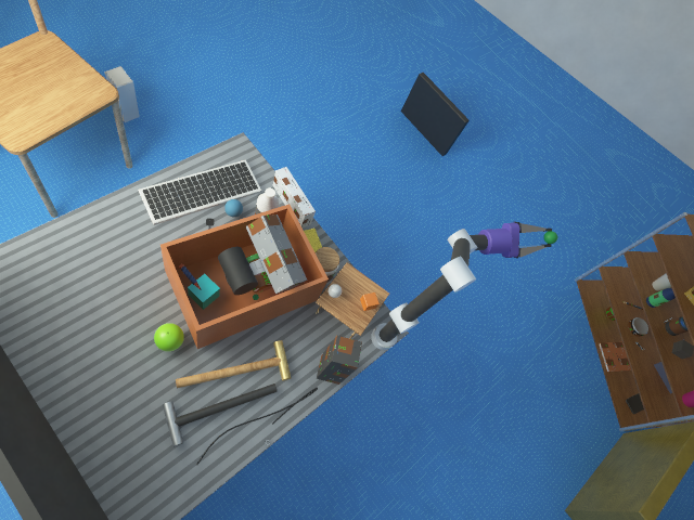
Prompt: i need the depth for the box at 275,252
(in meters) Leave out the unit.
Response: 1.36

Prompt: Can you tell how far the hammer at 242,368 is from the camera in meters? Leave out the unit.
Response: 1.39

Prompt: distance from camera to the mug at 238,271 in meters? Leave out the unit.
Response: 1.35

Prompt: What depth would a depth sensor at the camera report for the keyboard at 198,192 in meters? Leave out the unit.
Response: 1.60

Prompt: Depth comparison between the point at 359,320 and the point at 589,321: which is farther?
Response: point at 589,321

